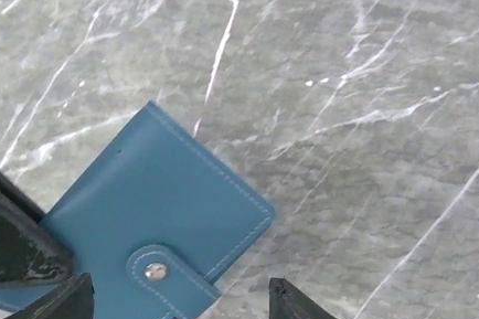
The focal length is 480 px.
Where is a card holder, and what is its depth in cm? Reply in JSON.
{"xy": [158, 218], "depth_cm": 19.1}
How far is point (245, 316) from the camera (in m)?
0.327
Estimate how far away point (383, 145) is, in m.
0.323
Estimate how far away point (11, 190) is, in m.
0.177
